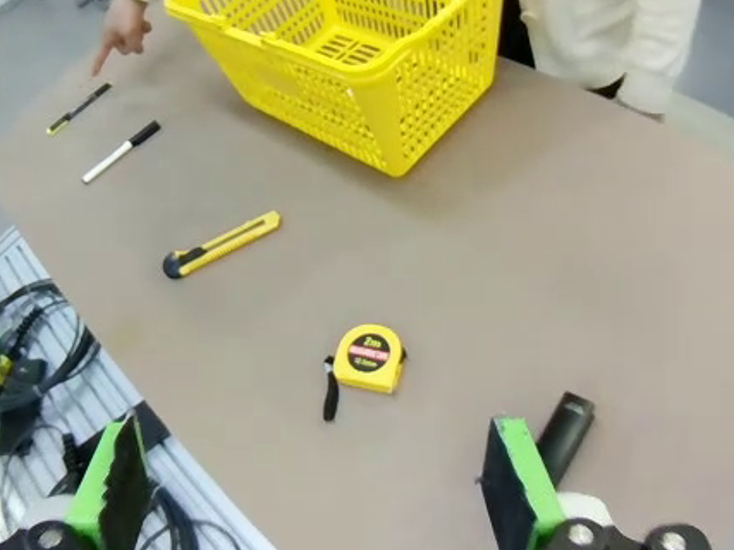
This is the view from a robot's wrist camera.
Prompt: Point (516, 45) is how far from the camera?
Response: 32.2 in.

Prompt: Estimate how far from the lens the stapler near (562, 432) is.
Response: 18.1 in.

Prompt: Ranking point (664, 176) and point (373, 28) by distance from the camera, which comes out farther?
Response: Point (373, 28).

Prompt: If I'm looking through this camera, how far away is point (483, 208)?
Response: 25.1 in.

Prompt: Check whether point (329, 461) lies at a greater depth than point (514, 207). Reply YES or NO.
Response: NO.

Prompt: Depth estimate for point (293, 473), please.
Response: 20.9 in.

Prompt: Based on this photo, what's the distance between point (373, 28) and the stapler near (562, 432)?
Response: 23.5 in.

